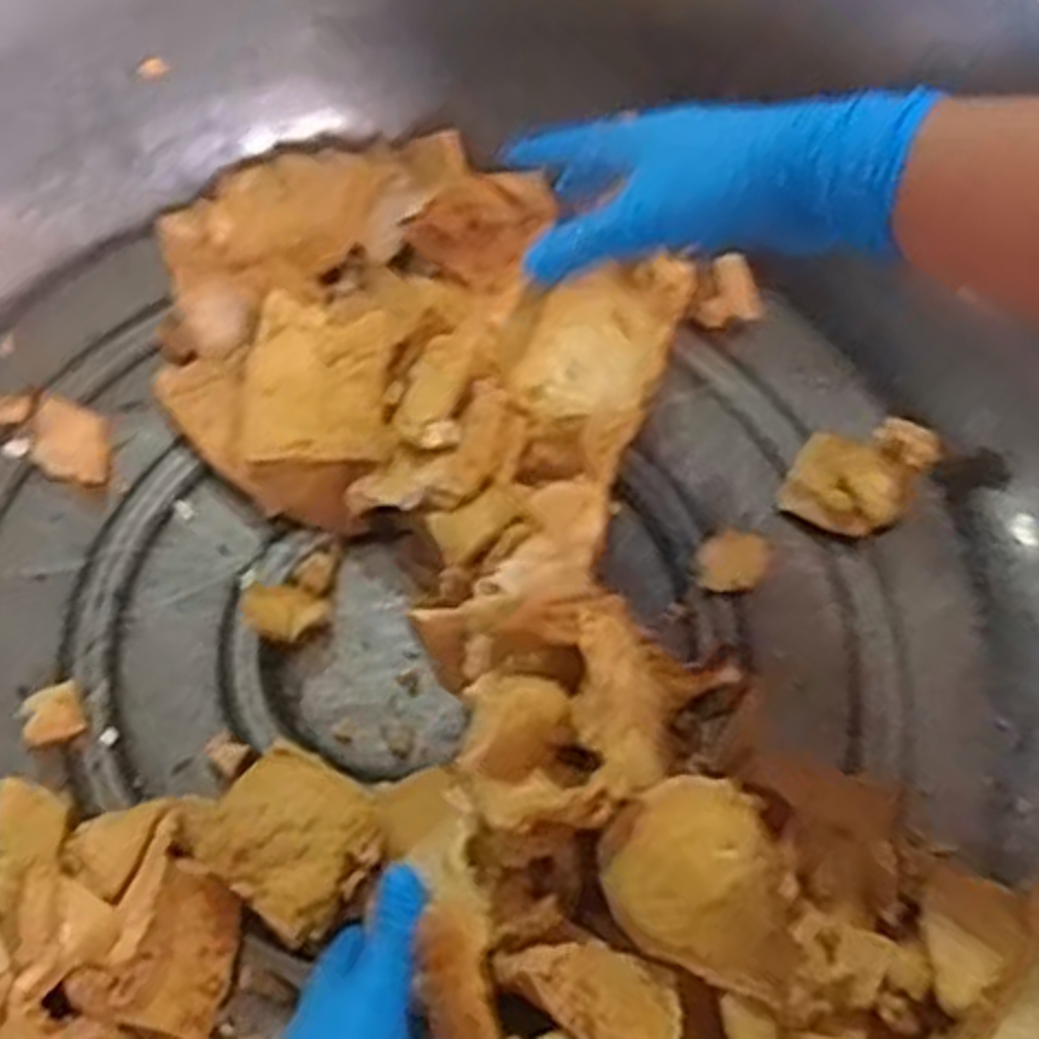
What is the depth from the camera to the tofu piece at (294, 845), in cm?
51.1
